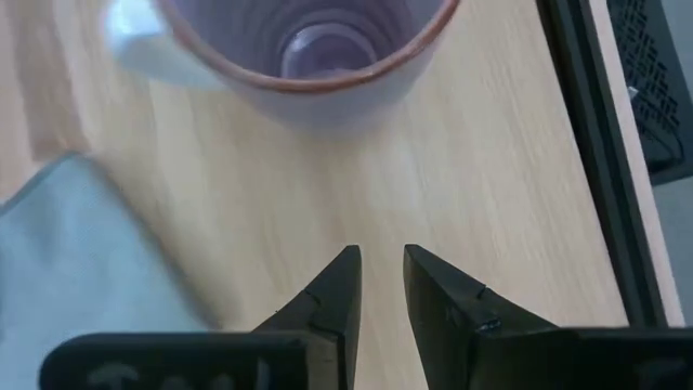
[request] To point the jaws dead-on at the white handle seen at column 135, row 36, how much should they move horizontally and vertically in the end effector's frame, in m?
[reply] It's 0.082m left and 0.065m up.
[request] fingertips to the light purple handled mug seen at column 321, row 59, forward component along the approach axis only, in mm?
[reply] Still 116mm.
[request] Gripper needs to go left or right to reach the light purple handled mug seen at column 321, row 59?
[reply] My answer: left.
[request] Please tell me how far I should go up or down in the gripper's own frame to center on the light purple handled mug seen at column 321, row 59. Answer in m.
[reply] You'd move 0.059m up.
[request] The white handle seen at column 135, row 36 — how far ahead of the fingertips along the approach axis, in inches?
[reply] That'd be 1.3in.
